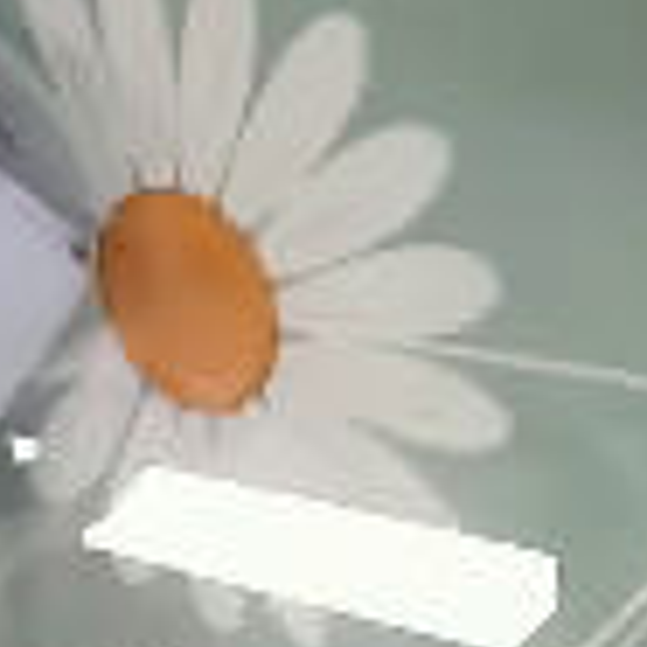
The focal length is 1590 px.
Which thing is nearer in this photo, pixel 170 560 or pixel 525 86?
pixel 525 86

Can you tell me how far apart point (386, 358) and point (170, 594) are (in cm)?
8.4

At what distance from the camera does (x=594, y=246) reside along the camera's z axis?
219 millimetres

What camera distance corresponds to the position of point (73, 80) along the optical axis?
0.897 feet

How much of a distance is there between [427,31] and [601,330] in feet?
0.158

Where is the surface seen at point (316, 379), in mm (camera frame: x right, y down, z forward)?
(-1, 9, 264)

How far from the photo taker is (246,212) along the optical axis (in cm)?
26.0

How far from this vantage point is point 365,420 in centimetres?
26.2

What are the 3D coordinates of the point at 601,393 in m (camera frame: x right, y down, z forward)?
(0.040, 0.010, 0.228)

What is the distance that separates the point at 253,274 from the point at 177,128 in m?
0.027

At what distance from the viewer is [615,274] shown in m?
0.219

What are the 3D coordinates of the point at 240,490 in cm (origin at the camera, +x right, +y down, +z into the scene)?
(-1.5, 3.0, 28.7)

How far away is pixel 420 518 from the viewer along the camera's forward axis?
0.860 feet

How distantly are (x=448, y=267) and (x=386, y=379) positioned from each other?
25 millimetres

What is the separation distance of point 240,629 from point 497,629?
6.1 cm

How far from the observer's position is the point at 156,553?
0.309 metres

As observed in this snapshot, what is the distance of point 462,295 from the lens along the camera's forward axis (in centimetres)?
23.9

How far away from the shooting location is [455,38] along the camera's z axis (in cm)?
22.1

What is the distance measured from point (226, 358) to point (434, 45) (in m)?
0.076
